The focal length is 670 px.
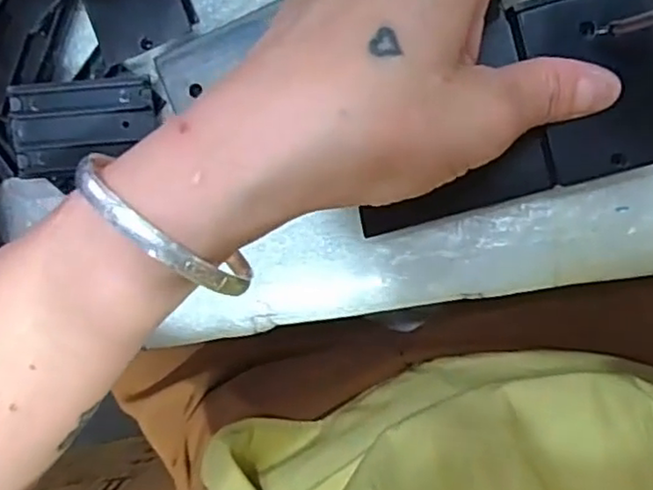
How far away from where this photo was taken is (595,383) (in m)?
0.253

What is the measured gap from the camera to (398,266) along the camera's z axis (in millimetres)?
249

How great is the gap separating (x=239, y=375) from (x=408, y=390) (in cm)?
15.2

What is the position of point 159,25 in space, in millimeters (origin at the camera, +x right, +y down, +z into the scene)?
(-63, -83, 247)

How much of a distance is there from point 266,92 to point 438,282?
11.8 centimetres

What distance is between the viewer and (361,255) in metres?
0.253

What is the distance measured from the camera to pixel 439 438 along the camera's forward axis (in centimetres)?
27.0

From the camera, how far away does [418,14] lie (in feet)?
0.530

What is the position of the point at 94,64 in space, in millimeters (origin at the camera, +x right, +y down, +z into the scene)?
(-90, -70, 253)

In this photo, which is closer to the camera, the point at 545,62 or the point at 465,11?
the point at 465,11

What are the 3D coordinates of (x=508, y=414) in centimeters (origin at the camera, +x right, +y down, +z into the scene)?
(6.9, 6.4, 26.0)

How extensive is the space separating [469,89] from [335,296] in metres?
0.113

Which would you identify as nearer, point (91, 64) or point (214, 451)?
point (91, 64)

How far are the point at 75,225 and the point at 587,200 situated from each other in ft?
0.564

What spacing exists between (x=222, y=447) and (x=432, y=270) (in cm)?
17.4

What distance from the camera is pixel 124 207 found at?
161 mm

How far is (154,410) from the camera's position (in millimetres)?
510

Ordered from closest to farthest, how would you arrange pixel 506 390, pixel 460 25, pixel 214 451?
1. pixel 460 25
2. pixel 506 390
3. pixel 214 451

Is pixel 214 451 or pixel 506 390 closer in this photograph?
pixel 506 390

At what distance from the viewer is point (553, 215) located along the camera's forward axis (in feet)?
0.789

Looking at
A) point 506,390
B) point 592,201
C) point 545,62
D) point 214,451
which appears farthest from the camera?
point 214,451

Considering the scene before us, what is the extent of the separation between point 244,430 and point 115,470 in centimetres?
68.9

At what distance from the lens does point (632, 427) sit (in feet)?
0.744
